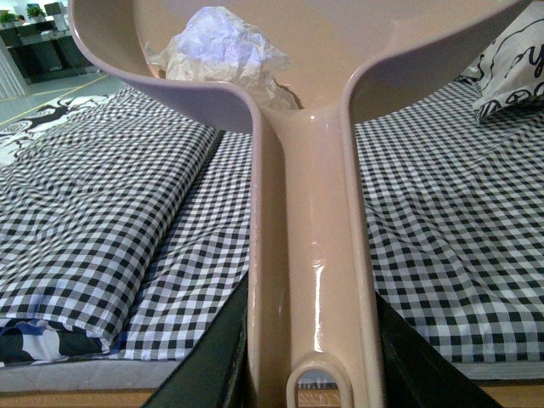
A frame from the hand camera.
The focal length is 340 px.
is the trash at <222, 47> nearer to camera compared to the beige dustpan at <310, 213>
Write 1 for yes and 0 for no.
0
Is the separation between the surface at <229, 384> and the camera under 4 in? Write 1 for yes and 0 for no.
1
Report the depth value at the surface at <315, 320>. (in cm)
I'd say 8.4 cm.
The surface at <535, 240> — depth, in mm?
Somewhere near 451 mm.
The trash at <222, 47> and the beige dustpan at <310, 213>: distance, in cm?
Around 10.4 cm.
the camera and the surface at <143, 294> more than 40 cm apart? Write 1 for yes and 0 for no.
1
